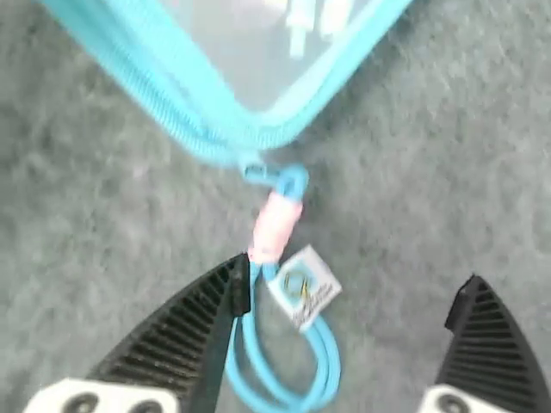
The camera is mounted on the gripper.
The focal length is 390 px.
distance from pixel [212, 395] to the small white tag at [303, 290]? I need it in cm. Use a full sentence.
Pixel [212, 395] and the small white tag at [303, 290] are 10.2 centimetres apart.
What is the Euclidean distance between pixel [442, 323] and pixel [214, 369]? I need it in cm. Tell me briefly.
Straight-line distance, pixel [442, 323] to pixel [214, 369]: 14.5 centimetres.
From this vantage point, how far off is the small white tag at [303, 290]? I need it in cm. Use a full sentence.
The camera is separated from the small white tag at [303, 290] by 19.1 centimetres.
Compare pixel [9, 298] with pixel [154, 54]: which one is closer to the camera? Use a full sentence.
Of pixel [9, 298] and pixel [154, 54], the lower depth value goes to pixel [154, 54].
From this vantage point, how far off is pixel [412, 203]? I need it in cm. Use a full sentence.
Pixel [412, 203] lies at roughly 19.7 centimetres from the camera.
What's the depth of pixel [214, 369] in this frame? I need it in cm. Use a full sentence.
Measured from the camera, pixel [214, 369] is 9.6 centimetres away.
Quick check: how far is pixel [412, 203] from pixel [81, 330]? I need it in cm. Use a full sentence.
The Euclidean distance from pixel [412, 203] to pixel [81, 330] measures 17.0 centimetres.
